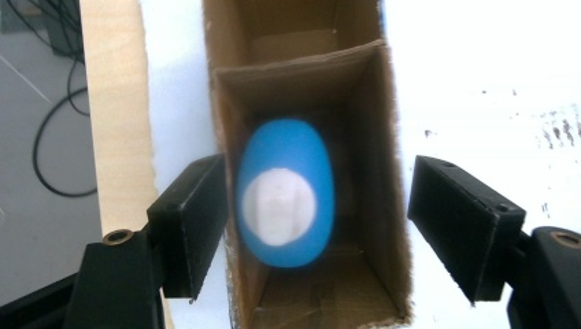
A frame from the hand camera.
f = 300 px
How far back from the lens is pixel (480, 62) (centimetres)? Tell me briefly. Answer: Approximately 31.9 centimeters.
How far back is pixel (483, 166) relative to pixel (141, 241), as seen by the camera (centimetres)? Tell me briefly. Answer: About 24.9 centimeters further away.
Which one's nearer, the box at (308, 88) or pixel (406, 50)? Tell me briefly. Answer: the box at (308, 88)
camera to pixel (393, 299) distance pls
Give it in centimetres. Tell me briefly. Answer: 17.0 centimeters from the camera.
Give an estimate of the distance between the box at (308, 88) and pixel (393, 299). Give it in centimetres. Tell me briefly. Answer: ~15.0 centimeters
Could you estimate how far pixel (118, 59) is from the camera (centimetres)? Tell me briefly. Answer: 36.4 centimeters or so.
Tell me how far into the scene pixel (130, 108) sits, measured from the camera. Give it in centimetres. Tell me briefly. Answer: About 36.0 centimeters from the camera.
